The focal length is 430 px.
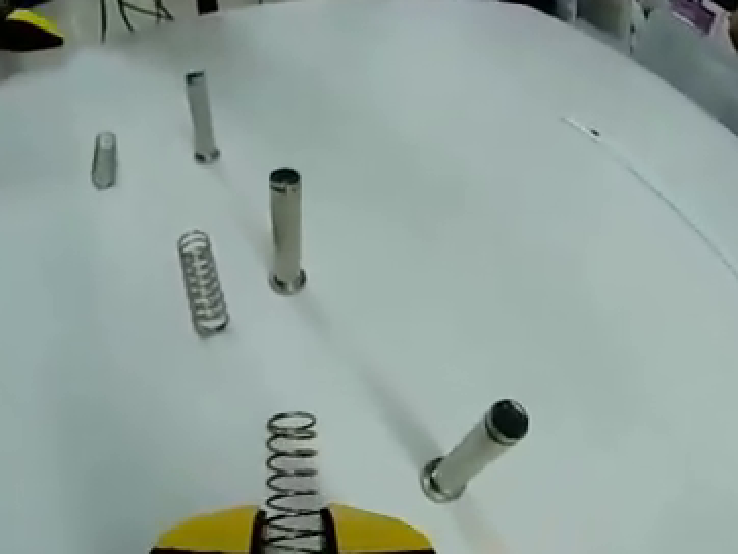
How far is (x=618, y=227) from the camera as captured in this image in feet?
0.892

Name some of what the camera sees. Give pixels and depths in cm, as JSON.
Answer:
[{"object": "spring", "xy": [292, 465], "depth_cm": 14.0}]

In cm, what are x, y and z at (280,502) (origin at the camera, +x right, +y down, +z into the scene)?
(-2.8, 7.6, 13.0)

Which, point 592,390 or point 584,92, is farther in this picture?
point 584,92

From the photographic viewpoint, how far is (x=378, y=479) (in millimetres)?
141

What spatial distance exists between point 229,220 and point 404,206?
0.097 metres

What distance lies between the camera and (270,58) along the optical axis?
391 mm

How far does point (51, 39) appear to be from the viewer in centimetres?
19.6

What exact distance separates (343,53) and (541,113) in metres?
0.209

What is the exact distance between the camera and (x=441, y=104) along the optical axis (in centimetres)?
34.8

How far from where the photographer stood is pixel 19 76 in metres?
0.384

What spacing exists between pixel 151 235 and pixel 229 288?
59mm

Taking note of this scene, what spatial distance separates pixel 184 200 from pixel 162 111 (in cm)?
13.1

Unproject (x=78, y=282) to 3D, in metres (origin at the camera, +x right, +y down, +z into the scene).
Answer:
(-0.141, 0.000, 0.177)

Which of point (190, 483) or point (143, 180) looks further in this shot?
point (143, 180)

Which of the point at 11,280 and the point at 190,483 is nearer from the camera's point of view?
the point at 190,483

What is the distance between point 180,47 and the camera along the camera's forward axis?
0.411m

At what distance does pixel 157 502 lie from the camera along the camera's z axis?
0.395 feet
